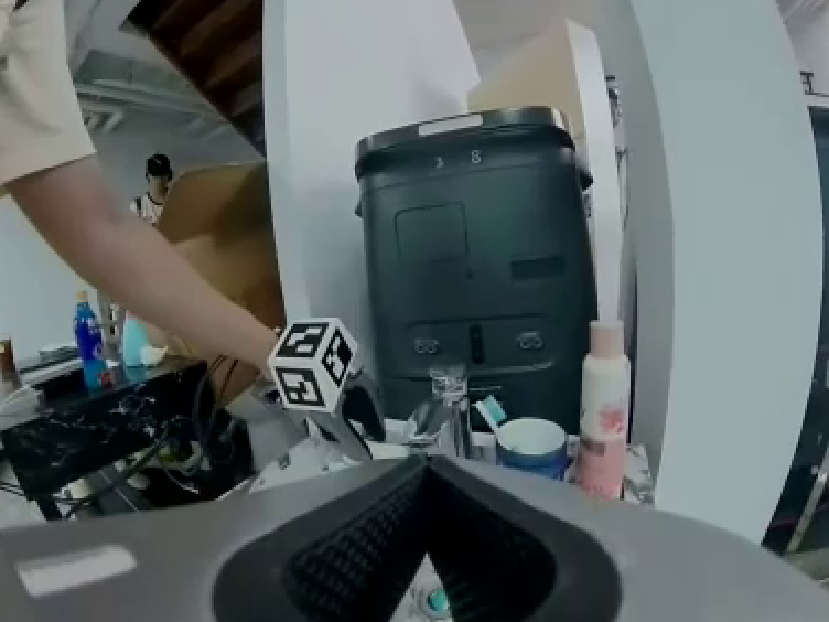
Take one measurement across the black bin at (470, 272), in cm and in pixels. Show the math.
Actual size ~ 49.8 cm
Opposite edges: (370, 281), (592, 264)
Size in the image = sqrt((592 - 370)**2 + (281 - 264)**2) = 223 px
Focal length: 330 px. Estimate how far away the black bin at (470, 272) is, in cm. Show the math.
Distance from the camera = focal length * actual size / size in the image = 330 * 49.8 / 223 = 73.7 cm
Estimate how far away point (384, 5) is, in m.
1.215
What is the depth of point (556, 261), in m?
0.659
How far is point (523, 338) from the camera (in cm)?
68.8
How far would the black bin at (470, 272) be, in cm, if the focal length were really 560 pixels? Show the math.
Distance from the camera = focal length * actual size / size in the image = 560 * 49.8 / 223 = 125.1 cm
